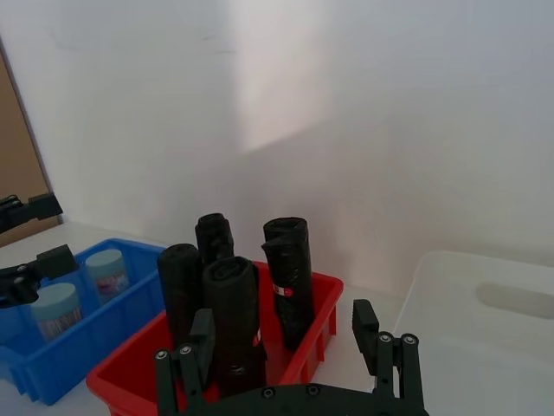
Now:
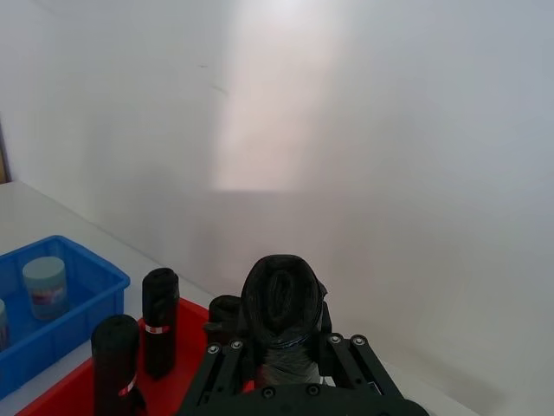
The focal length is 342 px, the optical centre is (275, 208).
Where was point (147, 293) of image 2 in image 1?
[202, 235]
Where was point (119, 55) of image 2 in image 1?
[133, 61]
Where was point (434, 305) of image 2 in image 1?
[493, 182]
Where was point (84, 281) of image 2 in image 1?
[142, 275]
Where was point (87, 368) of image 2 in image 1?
[160, 321]
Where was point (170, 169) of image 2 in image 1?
[199, 150]
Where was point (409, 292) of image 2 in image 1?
[461, 178]
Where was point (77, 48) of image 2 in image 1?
[97, 72]
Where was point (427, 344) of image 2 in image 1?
[498, 230]
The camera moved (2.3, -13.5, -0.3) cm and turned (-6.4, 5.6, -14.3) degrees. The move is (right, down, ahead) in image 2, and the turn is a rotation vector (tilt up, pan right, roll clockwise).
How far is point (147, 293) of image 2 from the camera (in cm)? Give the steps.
Same point in image 1: (202, 235)
Lens distortion: small
Corrected for the turn = (202, 235) rotated by (6.4, -5.6, 14.3) degrees = (167, 174)
Parallax in y = 174 - 293 = -119 px
Pixels from centre = 174 - 208 = -34 px
Depth = (focal length * move down - pixels from centre * move ahead) / parallax = (342 * (-13.5) - (-34) * (-0.3)) / (-119) = (-4617 - 10.2) / (-119) = -4627.2 / (-119) = 38.9 cm
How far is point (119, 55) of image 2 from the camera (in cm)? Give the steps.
Same point in image 1: (133, 61)
Lens distortion: small
Corrected for the turn = (133, 61) rotated by (6.4, -5.6, 14.3) degrees = (133, -33)
Parallax in y = -33 - 55 = -88 px
Pixels from centre = -33 - 208 = -241 px
Depth = (focal length * move down - pixels from centre * move ahead) / parallax = (342 * (-13.5) - (-241) * (-0.3)) / (-88) = (-4617 - 72.3) / (-88) = -4689.3 / (-88) = 53.3 cm
